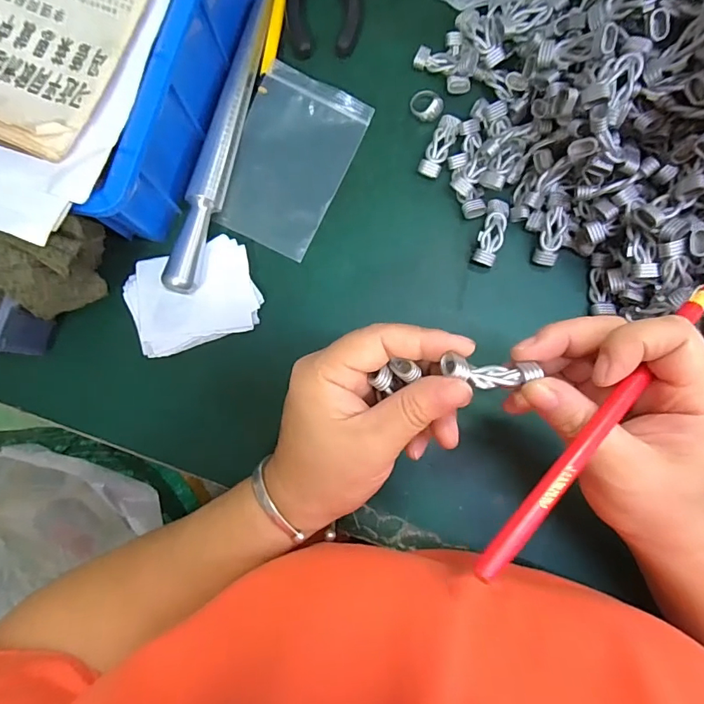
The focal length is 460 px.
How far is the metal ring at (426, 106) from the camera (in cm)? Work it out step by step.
Endpoints: (409, 105), (444, 105)
True size ≈ 2.5 cm
Apparent size = 444 - 409 = 35 px
Depth = focal length · true size / apparent size = 460 · 2.5 / 35 = 32.9 cm
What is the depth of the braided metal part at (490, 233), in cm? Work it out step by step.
Endpoints: (502, 200), (482, 266)
True size ≈ 4.7 cm
Apparent size = √((502 - 482)² + (266 - 200)²) = 69 px
Depth = focal length · true size / apparent size = 460 · 4.7 / 69 = 31.3 cm
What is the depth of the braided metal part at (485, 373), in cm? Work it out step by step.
Endpoints: (439, 364), (544, 375)
True size ≈ 4.8 cm
Apparent size = √((544 - 439)² + (375 - 364)²) = 106 px
Depth = focal length · true size / apparent size = 460 · 4.8 / 106 = 20.8 cm
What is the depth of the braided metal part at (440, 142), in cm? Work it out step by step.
Endpoints: (454, 116), (426, 176)
True size ≈ 4.6 cm
Apparent size = √((454 - 426)² + (176 - 116)²) = 66 px
Depth = focal length · true size / apparent size = 460 · 4.6 / 66 = 32.1 cm
